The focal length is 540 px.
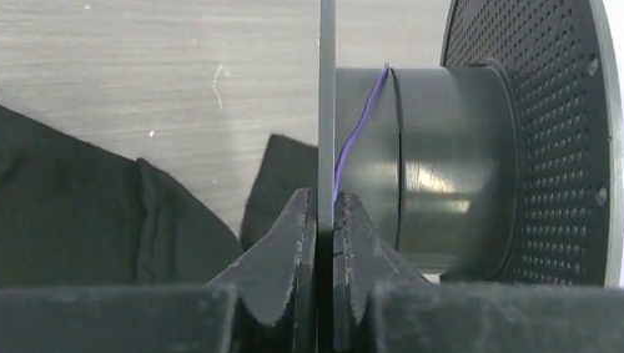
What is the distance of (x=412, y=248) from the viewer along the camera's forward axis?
0.18m

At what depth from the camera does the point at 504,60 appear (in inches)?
7.13

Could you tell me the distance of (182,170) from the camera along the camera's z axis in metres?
0.53

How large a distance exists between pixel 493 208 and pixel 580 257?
0.155 ft

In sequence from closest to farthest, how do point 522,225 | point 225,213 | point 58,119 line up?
point 522,225 → point 58,119 → point 225,213

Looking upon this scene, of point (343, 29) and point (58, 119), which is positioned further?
point (343, 29)

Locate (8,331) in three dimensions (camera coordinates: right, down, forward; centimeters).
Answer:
(-1.9, 0.9, 3.4)

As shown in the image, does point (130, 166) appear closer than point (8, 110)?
No

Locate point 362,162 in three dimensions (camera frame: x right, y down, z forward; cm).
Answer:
(1.6, -0.5, 17.2)

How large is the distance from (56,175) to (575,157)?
0.43 m

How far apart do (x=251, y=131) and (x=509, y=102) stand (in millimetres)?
423

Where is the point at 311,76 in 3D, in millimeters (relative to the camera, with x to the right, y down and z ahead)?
(0, -120, 642)

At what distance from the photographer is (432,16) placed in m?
0.78

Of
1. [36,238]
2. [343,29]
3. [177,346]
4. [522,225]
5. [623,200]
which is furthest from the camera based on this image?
[343,29]

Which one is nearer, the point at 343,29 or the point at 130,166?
the point at 130,166

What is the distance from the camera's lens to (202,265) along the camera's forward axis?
0.48m

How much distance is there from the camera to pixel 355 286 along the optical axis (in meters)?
0.08

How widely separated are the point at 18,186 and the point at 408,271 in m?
0.43

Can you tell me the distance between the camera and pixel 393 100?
18.2 cm

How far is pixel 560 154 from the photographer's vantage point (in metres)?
0.14

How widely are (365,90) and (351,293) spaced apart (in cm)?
11.4

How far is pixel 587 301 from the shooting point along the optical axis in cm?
3.4

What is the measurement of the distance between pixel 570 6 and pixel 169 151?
17.51 inches
